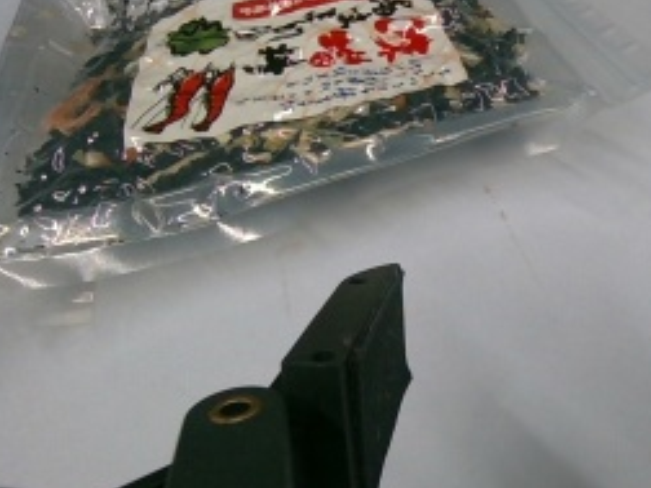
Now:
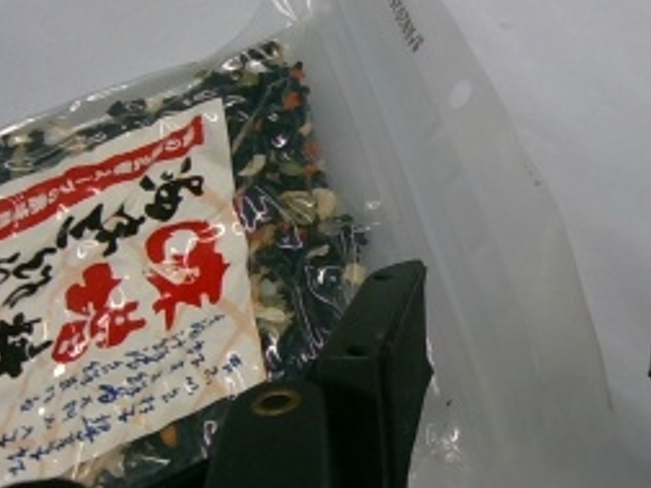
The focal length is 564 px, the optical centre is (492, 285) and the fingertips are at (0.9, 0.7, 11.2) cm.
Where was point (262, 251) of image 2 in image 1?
[456, 34]
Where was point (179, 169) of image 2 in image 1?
out of view
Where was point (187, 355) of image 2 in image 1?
[408, 70]
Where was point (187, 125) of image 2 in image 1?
out of view
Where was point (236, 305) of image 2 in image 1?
[443, 51]
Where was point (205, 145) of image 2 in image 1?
out of view
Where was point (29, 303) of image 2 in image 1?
[290, 40]
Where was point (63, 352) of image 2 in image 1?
[317, 62]
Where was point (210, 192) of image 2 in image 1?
[417, 7]
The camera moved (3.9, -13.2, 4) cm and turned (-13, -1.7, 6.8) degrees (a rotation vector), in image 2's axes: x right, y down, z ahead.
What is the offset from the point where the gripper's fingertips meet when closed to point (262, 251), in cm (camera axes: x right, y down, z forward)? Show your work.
Same point in image 1: (456, 34)
Lens distortion: small
With the camera's turn undone = (456, 34) rotated by (13, 1.7, -6.8) degrees = (427, -132)
Disparity in y = -132 - 251 = -383 px
Pixels from centre = -132 - 285 = -417 px
Depth = (focal length · move down - pixels from centre · move ahead) / disparity = (564 · (-13.2) - (-417) · 4) / (-383) = (-7444.8 - (-1668)) / (-383) = -5776.8 / (-383) = 15.1 cm
Right of the camera = (x - centre x) · depth / focal length = (262 - 492) · 15.1 / 564 = -6.2 cm
Down from the camera = (y - centre y) · depth / focal length = (251 - 285) · 15.1 / 564 = -0.9 cm
Offset = (right, down, depth) - fingertips = (-6.2, -0.9, 15.1) - (0.9, 0.7, 11.2) = (-7.1, -1.6, 3.9) cm
Between the fingers? no
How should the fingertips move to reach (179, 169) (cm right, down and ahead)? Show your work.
Same point in image 1: out of view, so can't triangulate
Depth ≈ 16.0 cm
Right of the camera = (x - centre x) · depth / focal length = (179 - 492) · 16.0 / 564 = -8.9 cm
Down from the camera = (y - centre y) · depth / focal length = (169 - 285) · 16.0 / 564 = -3.3 cm
Offset = (right, down, depth) - fingertips = (-8.9, -3.3, 16.0) - (0.9, 0.7, 11.2) = (-9.8, -4.0, 4.8) cm
Between the fingers? no
